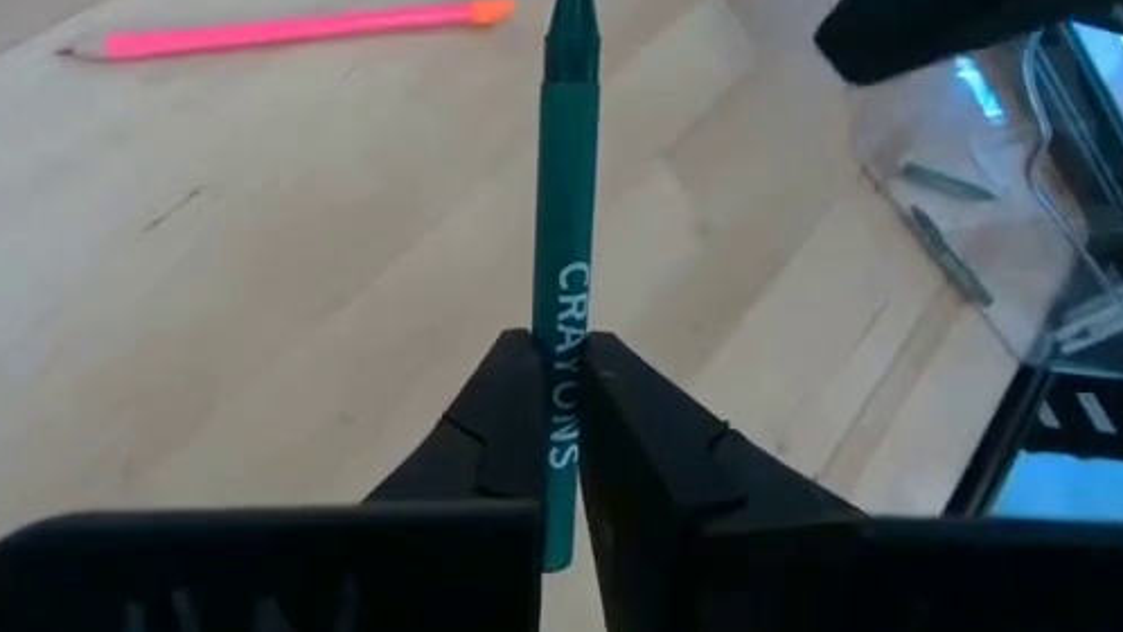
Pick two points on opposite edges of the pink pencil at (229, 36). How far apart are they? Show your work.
Physical size ≈ 18.7 cm
Edge pixels: (59, 52), (513, 10)
Size in pixels = sqrt((513 - 59)^2 + (52 - 10)^2) = 456 px
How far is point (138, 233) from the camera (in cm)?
26.2
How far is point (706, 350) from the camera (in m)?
0.37
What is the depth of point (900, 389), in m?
0.43
